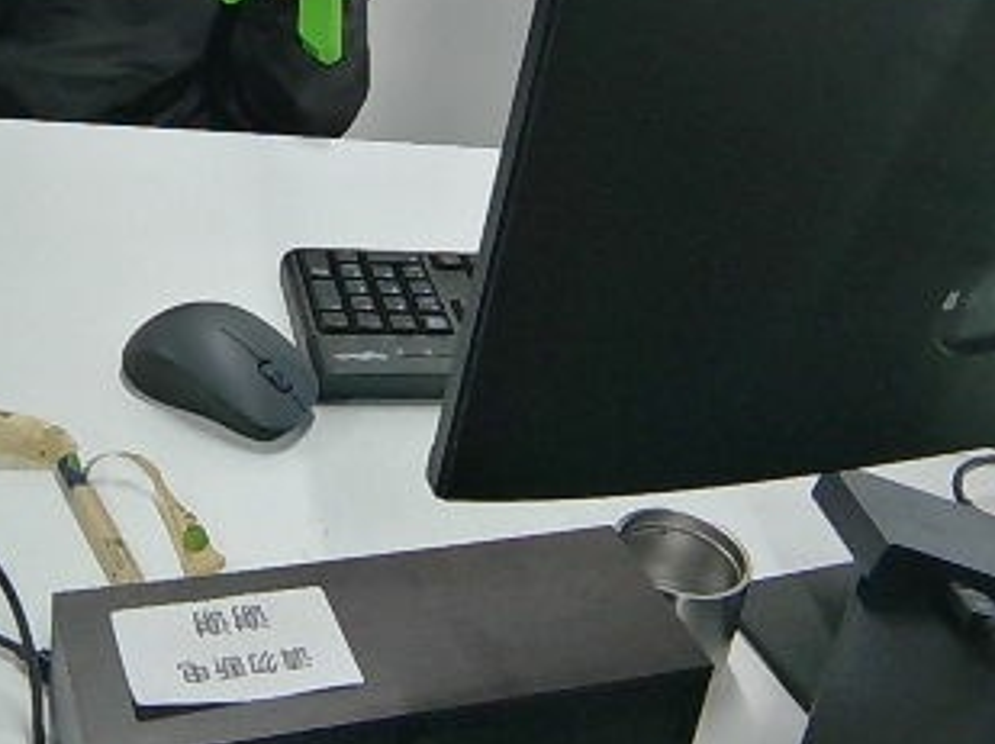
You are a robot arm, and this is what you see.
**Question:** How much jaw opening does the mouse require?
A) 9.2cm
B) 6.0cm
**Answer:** B) 6.0cm

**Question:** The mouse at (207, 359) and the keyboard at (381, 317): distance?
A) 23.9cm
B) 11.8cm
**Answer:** B) 11.8cm

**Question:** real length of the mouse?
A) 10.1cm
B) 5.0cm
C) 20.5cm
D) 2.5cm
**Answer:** A) 10.1cm

